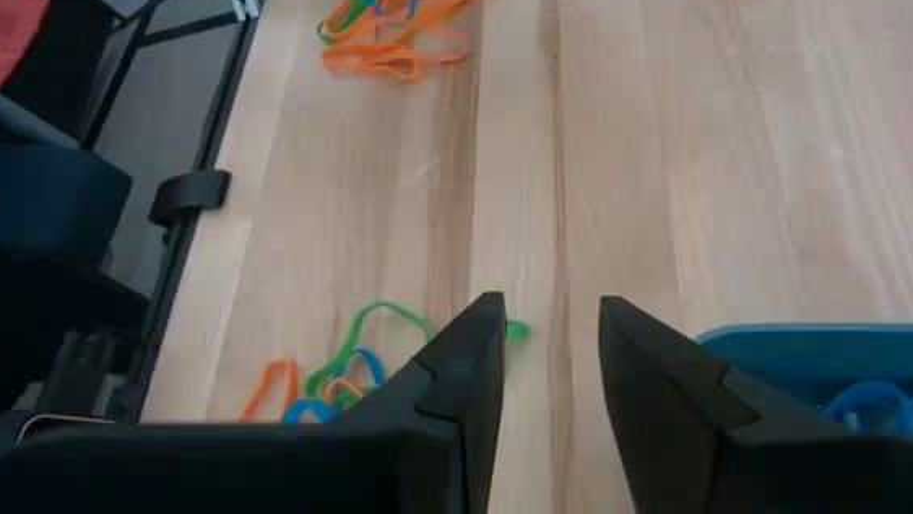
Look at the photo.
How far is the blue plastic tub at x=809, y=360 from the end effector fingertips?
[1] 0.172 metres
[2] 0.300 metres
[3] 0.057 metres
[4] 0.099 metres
[4] 0.099 metres
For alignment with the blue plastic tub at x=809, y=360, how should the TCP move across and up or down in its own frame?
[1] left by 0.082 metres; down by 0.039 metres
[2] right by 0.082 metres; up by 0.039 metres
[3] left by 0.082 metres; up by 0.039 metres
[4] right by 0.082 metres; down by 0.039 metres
[4] right by 0.082 metres; down by 0.039 metres
